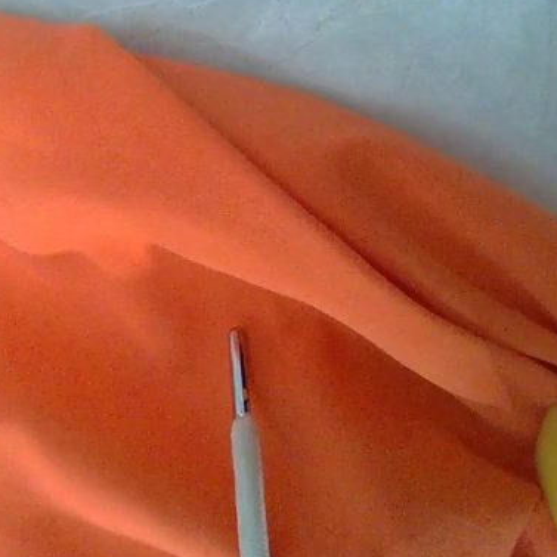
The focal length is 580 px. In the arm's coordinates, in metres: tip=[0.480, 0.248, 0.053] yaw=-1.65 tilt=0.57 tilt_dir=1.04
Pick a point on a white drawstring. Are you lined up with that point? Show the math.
White drawstring: pixel (243, 455)
Spot straight below the gripper: (299, 383)
Gap right in the image ≈ -0.006 m
Gap up in the image ≈ -0.011 m
Image right, in the arm's axes = (cos(yaw), sin(yaw)) = (cos(-1.65), sin(-1.65)) = (-0.079, -0.997)
Image up, in the arm's axes = (-sin(yaw), cos(yaw)) = (0.997, -0.079)
Move = gap right × image right + gap up × image up = -0.006 × (-0.079, -0.997) + (-0.011) × (0.997, -0.079) = (-0.010, 0.007) m
Target = tip + move = (0.480, 0.248) + (-0.010, 0.007) = (0.470, 0.255) m
Distance to move = √((-0.010)² + 0.007²) = 0.012 m
Lined up (within 0.02 m)? 0.012 < 0.02, so yes
